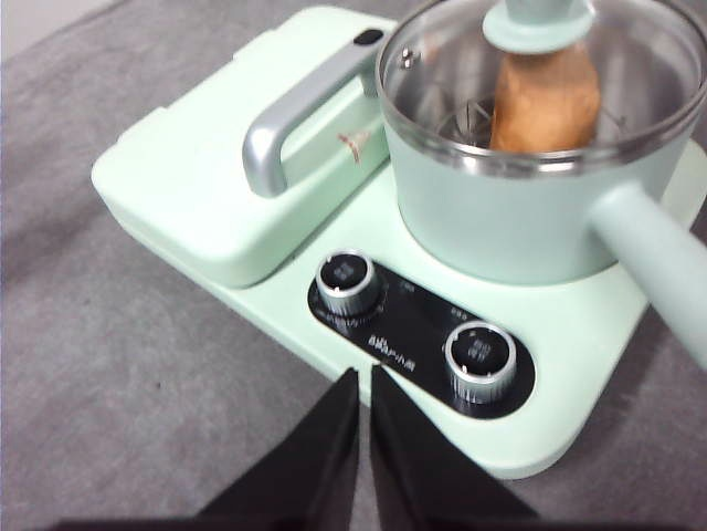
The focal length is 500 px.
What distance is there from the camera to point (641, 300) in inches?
10.14

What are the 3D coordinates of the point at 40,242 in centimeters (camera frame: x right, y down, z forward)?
(-29.3, -1.9, 45.6)

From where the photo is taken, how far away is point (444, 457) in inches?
3.16

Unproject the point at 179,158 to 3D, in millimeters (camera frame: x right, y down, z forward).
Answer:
(-126, -72, 344)

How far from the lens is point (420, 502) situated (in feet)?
0.227

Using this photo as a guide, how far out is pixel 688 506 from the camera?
0.246 metres

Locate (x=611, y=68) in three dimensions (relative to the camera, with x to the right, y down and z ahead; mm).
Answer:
(137, -107, 275)

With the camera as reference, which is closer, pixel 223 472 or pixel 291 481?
pixel 291 481

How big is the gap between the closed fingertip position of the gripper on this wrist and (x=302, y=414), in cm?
20.1

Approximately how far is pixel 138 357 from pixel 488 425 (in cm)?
25.2

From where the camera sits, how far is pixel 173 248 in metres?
0.318

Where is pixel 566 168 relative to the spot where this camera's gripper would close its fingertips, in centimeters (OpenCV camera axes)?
(8.4, -6.9, 8.5)

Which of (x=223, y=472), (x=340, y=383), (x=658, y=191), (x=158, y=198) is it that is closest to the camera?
(x=340, y=383)

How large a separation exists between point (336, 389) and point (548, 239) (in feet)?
0.558

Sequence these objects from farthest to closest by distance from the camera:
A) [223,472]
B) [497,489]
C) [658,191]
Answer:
[223,472], [658,191], [497,489]

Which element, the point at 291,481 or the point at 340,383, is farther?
the point at 340,383

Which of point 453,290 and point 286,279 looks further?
point 286,279

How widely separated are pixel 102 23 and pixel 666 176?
79.3cm

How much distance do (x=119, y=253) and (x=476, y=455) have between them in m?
0.342

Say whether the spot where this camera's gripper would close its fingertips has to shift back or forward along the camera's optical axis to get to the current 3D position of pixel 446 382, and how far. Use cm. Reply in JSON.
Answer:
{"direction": "forward", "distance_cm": 12.4}

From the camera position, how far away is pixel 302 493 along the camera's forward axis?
71mm

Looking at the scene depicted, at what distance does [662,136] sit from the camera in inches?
8.18

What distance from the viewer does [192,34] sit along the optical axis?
0.664m

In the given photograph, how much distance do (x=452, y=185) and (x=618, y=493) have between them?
0.179m

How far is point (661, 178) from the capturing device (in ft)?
0.756

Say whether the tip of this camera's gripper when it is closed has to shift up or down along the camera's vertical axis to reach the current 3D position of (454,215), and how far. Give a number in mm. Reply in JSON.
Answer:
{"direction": "up", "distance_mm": 54}

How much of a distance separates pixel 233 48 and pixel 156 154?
332 mm
